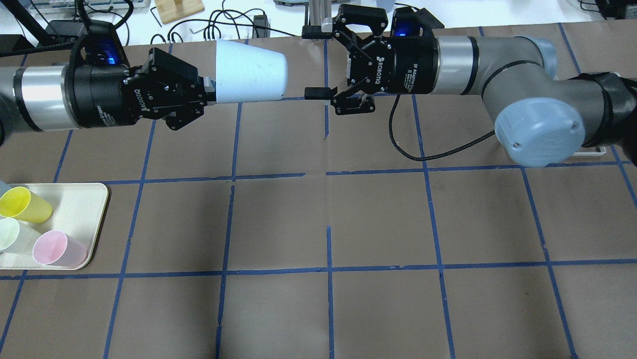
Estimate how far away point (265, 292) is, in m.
0.772
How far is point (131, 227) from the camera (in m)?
0.858
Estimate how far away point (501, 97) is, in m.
0.400
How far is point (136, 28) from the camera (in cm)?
124.5
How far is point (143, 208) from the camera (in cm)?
87.3
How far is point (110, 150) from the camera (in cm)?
94.8
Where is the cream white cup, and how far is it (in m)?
(16, 236), 0.779 m
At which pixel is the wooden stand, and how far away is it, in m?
(168, 11), 1.260 m
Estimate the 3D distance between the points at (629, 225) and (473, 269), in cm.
38.0
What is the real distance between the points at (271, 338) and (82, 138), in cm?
75.7
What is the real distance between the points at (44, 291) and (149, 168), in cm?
35.9
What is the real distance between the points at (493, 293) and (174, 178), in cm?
80.4
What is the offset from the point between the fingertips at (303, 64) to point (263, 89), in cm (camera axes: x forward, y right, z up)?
-4.2, -4.8, -4.5
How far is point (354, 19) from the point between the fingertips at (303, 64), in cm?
9.3
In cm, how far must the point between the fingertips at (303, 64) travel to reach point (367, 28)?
9.9
